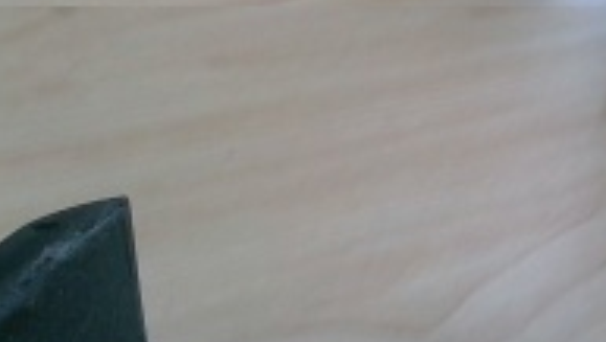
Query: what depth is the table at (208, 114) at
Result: 227 millimetres
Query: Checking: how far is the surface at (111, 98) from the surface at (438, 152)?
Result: 107 millimetres
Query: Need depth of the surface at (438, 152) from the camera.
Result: 210 millimetres
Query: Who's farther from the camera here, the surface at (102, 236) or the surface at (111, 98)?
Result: the surface at (111, 98)
